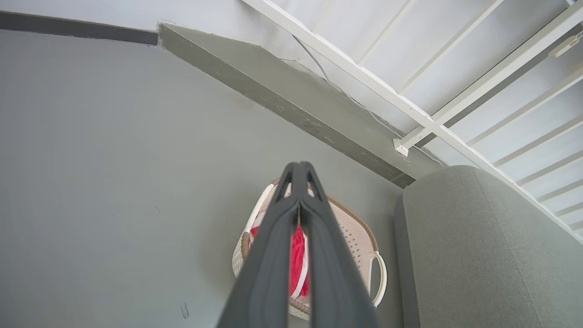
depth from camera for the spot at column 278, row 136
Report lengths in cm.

The depth is 74.3cm.

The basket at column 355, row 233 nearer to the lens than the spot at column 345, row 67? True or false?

true

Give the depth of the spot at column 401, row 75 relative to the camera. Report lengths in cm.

Approximately 97.2cm.

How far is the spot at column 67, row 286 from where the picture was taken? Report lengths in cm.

Estimated at 31.9cm.

